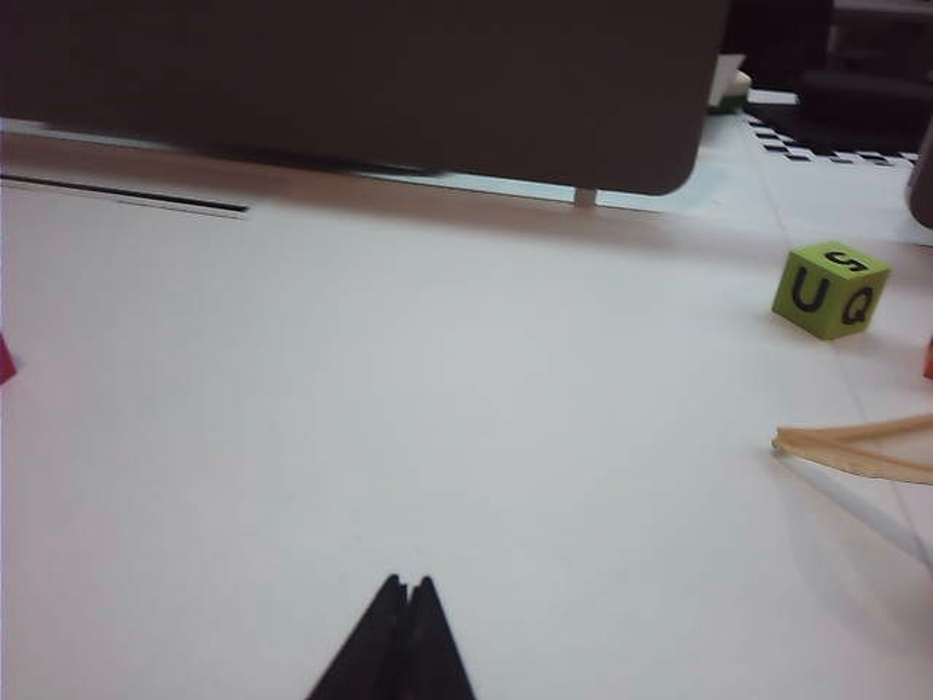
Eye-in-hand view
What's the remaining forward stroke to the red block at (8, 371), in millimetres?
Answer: 270 mm
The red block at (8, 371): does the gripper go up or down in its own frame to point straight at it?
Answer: Down
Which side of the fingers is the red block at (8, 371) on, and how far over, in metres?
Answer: Left: 0.281 m
